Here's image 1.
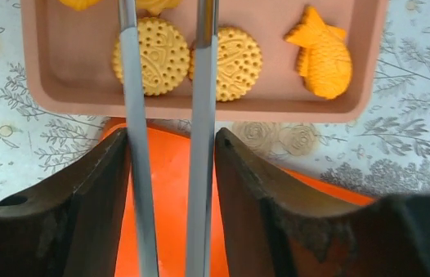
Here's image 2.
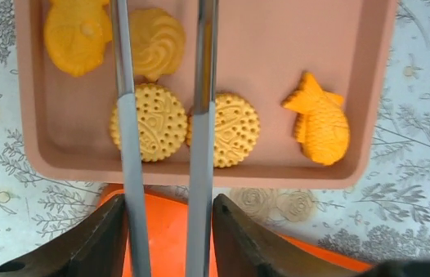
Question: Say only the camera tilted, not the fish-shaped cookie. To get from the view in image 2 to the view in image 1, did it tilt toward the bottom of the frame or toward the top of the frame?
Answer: Toward the bottom of the frame

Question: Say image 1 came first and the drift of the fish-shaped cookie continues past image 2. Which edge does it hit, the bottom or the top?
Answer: The bottom

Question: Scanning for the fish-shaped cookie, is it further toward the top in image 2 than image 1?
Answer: No

